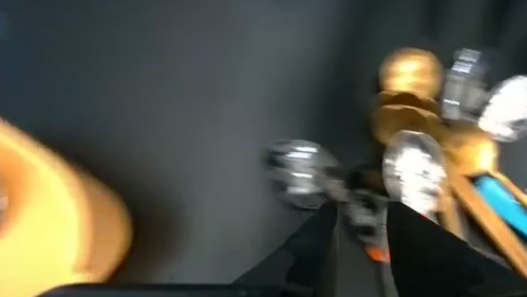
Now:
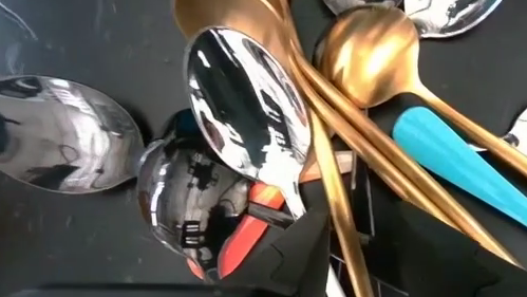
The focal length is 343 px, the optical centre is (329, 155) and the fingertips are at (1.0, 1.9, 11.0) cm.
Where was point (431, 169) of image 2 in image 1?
[498, 214]
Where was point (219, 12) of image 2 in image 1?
[409, 122]
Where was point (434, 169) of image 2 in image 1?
[499, 214]
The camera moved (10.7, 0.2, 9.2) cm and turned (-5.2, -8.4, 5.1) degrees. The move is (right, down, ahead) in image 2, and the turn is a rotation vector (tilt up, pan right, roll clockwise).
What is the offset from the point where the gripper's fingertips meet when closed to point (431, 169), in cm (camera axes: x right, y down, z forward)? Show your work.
Match in image 1: (498, 214)
Lens distortion: small
Corrected for the turn = (498, 214) rotated by (5.2, 8.4, -5.1) degrees = (567, 167)
Disparity in x = 567 - 431 = 136 px
Pixels from centre = 567 - 329 = 238 px
Depth = (focal length * move right - pixels from centre * move ahead) / disparity = (343 * 10.7 - 238 * 9.2) / 136 = (3670.1 - 2189.6) / 136 = 1480.5 / 136 = 10.9 cm
Right of the camera = (x - centre x) * depth / focal length = (431 - 329) * 10.9 / 343 = 3.2 cm
Down from the camera = (y - centre y) * depth / focal length = (169 - 155) * 10.9 / 343 = 0.4 cm
Offset = (right, down, depth) - fingertips = (3.2, 0.4, 10.9) - (1.0, 1.9, 11.0) = (2.2, -1.5, -0.1) cm
Between the fingers? maybe
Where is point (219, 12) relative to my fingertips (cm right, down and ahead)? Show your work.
Match in image 1: (409, 122)
Lens distortion: small
Corrected for the turn = (409, 122) rotated by (5.2, 8.4, -5.1) degrees = (461, 78)
Disparity in x = 461 - 219 = 242 px
Pixels from centre = 461 - 329 = 132 px
Depth = (focal length * move right - pixels from centre * move ahead) / disparity = (343 * 10.7 - 132 * 9.2) / 242 = (3670.1 - 1214.4) / 242 = 2455.7 / 242 = 10.1 cm
Right of the camera = (x - centre x) * depth / focal length = (219 - 329) * 10.1 / 343 = -3.2 cm
Down from the camera = (y - centre y) * depth / focal length = (12 - 155) * 10.1 / 343 = -4.2 cm
Offset = (right, down, depth) - fingertips = (-3.2, -4.2, 10.1) - (1.0, 1.9, 11.0) = (-4.2, -6.1, -0.9) cm
Between the fingers? no
